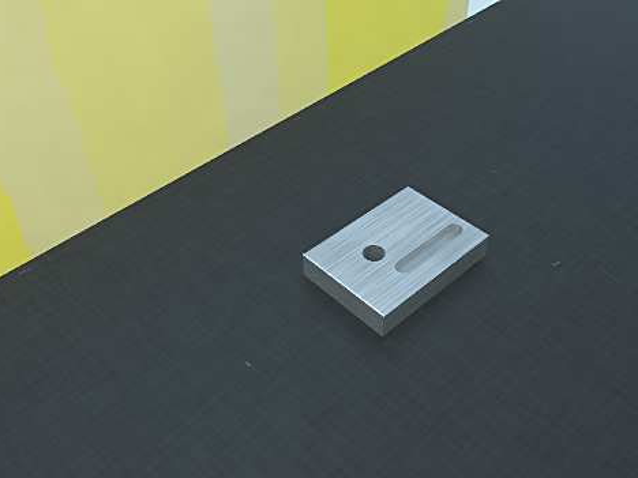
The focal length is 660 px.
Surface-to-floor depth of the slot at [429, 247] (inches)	0.2
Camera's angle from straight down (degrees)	47
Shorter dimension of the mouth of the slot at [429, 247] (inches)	0.4
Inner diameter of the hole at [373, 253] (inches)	0.6
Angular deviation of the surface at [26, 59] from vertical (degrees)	0
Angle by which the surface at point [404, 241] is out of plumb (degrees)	90
